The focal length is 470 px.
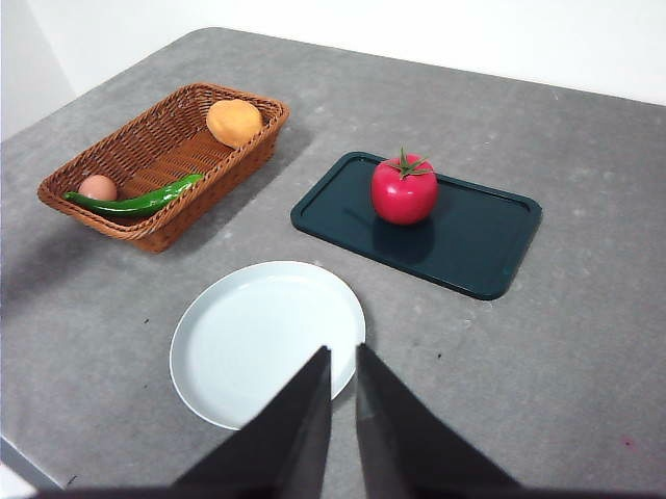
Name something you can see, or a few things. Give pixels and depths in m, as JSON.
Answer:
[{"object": "plate", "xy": [267, 341], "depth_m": 0.457}, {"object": "green pepper", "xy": [136, 201], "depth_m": 0.565}, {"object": "tray", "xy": [474, 239], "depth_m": 0.524}]

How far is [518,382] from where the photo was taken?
1.352ft

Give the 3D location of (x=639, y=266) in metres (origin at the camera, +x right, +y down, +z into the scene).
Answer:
(0.307, 0.019, 0.485)

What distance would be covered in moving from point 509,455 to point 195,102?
618 mm

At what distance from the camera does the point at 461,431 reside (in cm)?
38.7

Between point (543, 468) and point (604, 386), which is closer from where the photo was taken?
point (543, 468)

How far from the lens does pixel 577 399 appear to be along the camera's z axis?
15.64 inches

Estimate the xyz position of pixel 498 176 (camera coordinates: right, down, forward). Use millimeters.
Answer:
(201, -92, 601)

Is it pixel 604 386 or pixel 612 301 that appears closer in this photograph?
pixel 604 386

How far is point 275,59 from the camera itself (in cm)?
87.6

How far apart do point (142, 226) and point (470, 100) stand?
0.51 meters

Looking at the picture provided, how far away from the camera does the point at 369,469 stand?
0.331ft

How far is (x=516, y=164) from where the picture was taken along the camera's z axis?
24.11 inches

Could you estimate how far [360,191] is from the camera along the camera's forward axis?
59.8 cm

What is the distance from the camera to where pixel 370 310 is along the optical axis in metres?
0.48

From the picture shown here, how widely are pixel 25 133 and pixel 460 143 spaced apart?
697 mm

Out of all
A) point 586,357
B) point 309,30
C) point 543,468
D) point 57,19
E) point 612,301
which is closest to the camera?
point 543,468

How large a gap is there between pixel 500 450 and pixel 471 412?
3.6 cm
